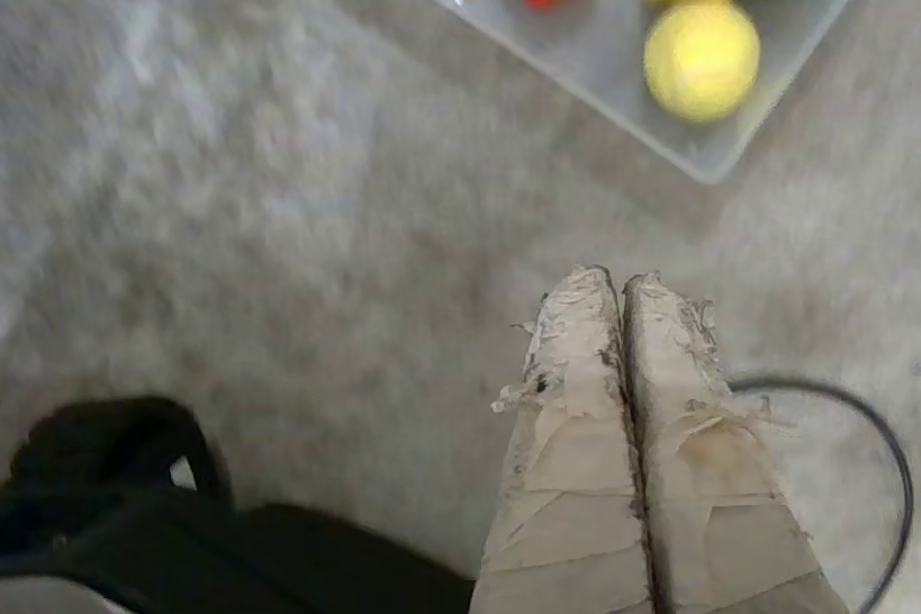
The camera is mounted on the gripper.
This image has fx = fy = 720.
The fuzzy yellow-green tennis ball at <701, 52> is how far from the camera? Estimated at 15.3 in.
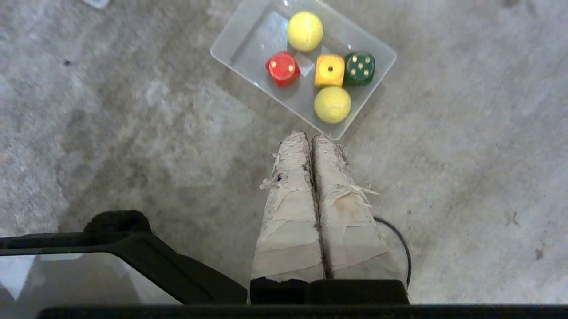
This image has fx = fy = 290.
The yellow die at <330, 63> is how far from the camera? Estimated at 19.4 in.
